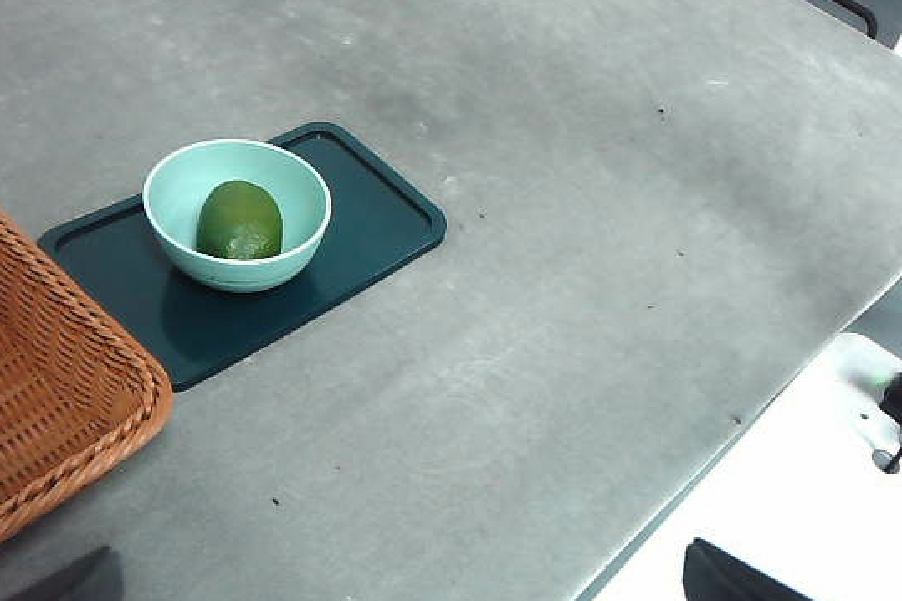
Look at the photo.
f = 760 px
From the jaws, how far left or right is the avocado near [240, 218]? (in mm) Approximately 112 mm to the left.
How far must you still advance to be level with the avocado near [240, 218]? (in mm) I'd say 411 mm.
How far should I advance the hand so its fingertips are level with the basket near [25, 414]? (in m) Looks like 0.302 m.
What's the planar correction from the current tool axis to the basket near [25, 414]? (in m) Move the gripper 0.221 m to the left and 0.102 m down.
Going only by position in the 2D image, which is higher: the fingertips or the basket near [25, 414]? In the 2D image, the basket near [25, 414] appears higher than the fingertips.
